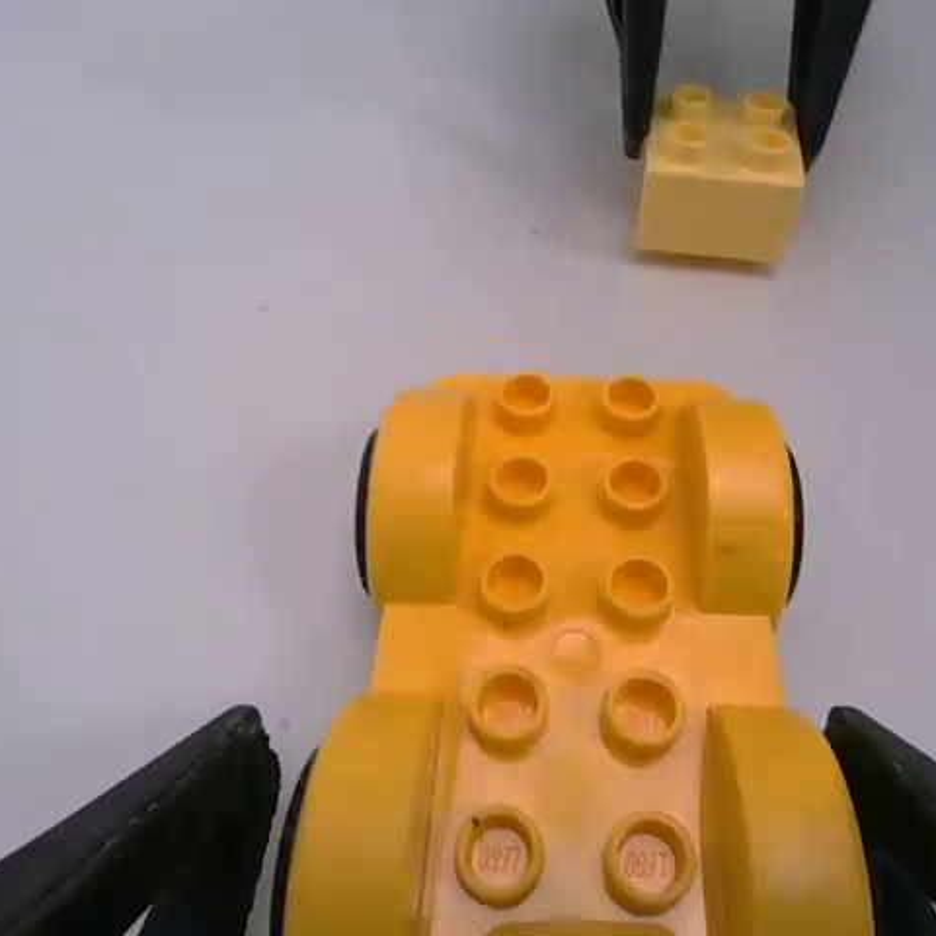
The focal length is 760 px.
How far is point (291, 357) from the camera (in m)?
0.15
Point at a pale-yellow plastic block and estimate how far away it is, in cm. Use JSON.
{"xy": [724, 166], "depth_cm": 15.5}
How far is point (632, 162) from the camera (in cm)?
19.6
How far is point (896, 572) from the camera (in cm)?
12.6
